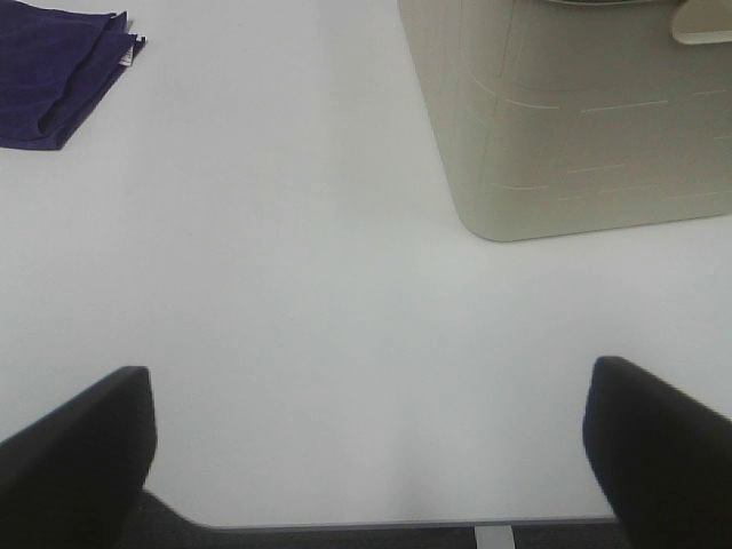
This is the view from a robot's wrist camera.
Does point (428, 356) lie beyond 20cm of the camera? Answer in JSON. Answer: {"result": true}
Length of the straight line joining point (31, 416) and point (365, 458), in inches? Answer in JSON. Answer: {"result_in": 7.7}
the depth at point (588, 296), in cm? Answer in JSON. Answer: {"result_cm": 37.9}
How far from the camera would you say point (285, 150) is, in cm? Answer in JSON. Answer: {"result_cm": 45.3}
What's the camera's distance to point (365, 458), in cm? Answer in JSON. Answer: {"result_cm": 32.3}
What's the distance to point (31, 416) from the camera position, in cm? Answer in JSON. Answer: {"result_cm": 33.7}
